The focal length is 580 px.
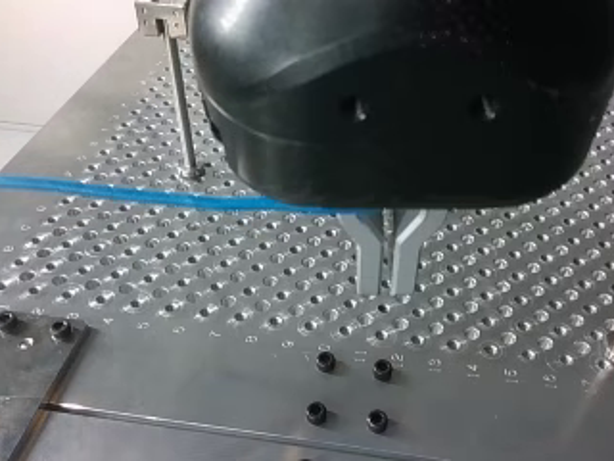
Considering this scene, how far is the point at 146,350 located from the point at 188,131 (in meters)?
0.165

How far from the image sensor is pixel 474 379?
30.0cm

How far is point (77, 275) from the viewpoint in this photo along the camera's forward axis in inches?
14.03

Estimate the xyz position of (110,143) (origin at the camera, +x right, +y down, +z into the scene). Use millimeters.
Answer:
(-152, -67, 464)

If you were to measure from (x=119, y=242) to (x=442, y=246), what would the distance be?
20.8 cm

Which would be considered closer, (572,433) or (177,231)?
(572,433)

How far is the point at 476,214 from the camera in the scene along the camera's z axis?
40.2 centimetres

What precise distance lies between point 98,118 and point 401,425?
35.5cm

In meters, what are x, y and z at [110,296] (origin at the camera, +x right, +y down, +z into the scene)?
(-0.113, 0.038, 0.343)

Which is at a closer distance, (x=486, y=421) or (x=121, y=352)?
(x=486, y=421)

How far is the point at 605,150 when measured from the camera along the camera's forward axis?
46.2cm

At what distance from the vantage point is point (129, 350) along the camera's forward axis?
0.314m

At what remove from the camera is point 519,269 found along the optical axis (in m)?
0.361

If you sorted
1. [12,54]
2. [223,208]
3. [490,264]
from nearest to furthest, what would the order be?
1. [490,264]
2. [223,208]
3. [12,54]

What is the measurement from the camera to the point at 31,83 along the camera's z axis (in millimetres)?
1670

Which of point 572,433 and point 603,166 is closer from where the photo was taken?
point 572,433

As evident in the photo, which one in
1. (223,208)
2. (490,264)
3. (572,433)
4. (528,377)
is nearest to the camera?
(572,433)

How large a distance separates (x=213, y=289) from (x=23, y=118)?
1635mm

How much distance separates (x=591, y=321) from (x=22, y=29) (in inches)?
63.92

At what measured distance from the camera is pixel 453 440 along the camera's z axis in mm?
273

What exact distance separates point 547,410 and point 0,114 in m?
1.834

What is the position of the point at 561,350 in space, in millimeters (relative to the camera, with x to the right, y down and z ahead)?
(140, 66, 314)

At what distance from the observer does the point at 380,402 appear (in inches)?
11.39
